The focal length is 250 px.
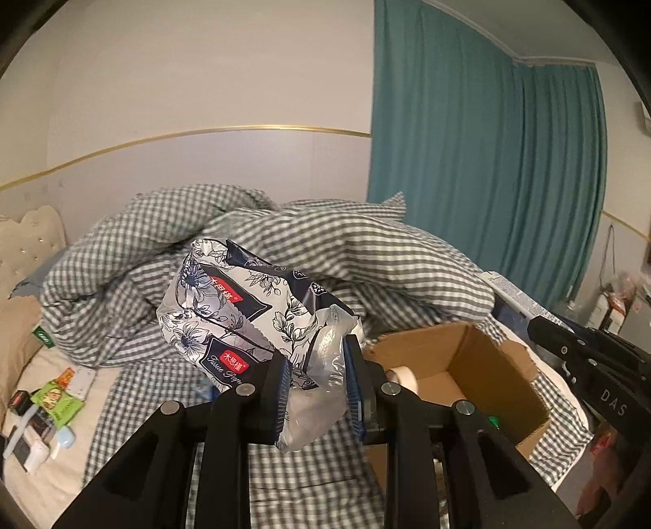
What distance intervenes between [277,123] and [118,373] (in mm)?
1264

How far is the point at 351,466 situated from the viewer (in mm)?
336

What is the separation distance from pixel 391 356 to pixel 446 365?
0.174 metres

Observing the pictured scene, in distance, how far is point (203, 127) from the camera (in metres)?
1.024

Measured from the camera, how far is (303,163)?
1.249 meters

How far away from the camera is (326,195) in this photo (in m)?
1.362

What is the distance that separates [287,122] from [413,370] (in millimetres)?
1244

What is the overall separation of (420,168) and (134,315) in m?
1.704

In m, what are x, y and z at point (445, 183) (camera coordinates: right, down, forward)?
(0.946, -0.697, 1.566)

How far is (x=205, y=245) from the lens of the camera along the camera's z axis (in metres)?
0.152

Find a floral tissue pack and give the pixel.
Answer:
(244, 313)

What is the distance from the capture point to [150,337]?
0.494 m

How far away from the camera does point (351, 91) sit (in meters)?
1.094

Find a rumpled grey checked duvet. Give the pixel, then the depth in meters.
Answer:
(285, 252), 0.496 meters

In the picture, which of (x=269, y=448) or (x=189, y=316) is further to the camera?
(x=269, y=448)

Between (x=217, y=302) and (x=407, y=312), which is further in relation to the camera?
(x=407, y=312)

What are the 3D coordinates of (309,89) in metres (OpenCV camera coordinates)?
(-0.036, -0.998, 1.048)

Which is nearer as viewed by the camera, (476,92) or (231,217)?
(231,217)

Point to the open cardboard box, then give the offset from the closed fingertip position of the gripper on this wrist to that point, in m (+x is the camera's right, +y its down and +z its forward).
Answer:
[484,366], offset (0.339, 0.142, 0.267)

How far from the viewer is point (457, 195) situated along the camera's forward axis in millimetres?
1641
